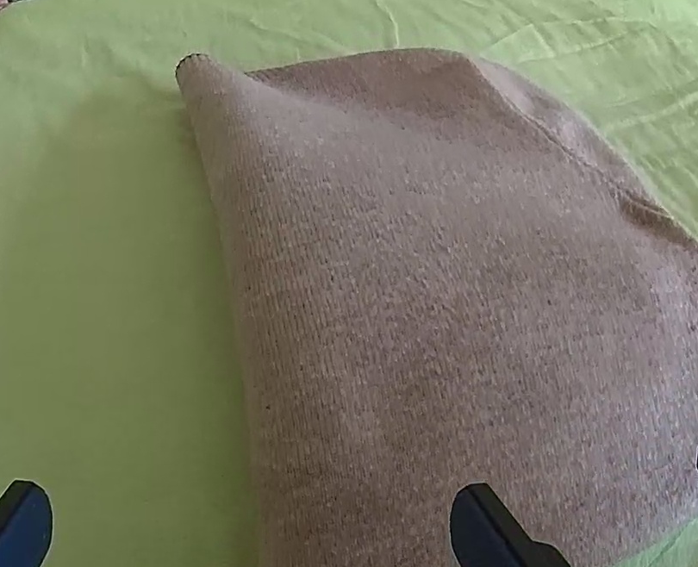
| folded beige knitted garment pixel | (459, 320) |
| d(the light green sheet located at (54, 311), the spot at pixel (549, 483)) | 25.7 cm |
